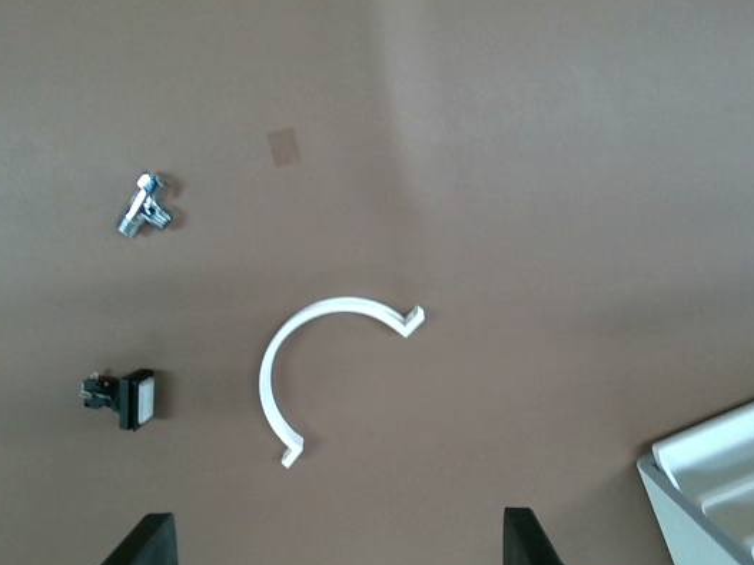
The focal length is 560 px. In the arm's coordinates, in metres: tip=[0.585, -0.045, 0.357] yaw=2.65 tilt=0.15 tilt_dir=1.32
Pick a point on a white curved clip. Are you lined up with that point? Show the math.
White curved clip: at (342, 305)
Going straight down, the gripper lands at: (351, 289)
Offset right in the image ≈ -0.010 m
Offset up in the image ≈ -0.012 m
Image right, in the arm's axes = (cos(yaw), sin(yaw)) = (cos(2.65), sin(2.65)) = (-0.882, 0.472)
Image up, in the arm's axes = (-sin(yaw), cos(yaw)) = (-0.472, -0.882)
Move = offset right × image right + offset up × image up = -0.010 × (-0.882, 0.472) + (-0.012) × (-0.472, -0.882) = (0.014, 0.006) m
New position = tip + move = (0.585, -0.045) + (0.014, 0.006) = (0.599, -0.039) m
Distance to move = √(0.014² + 0.006²) = 0.015 m
Lined up (within 0.02 m)? 0.015 < 0.02, so yes
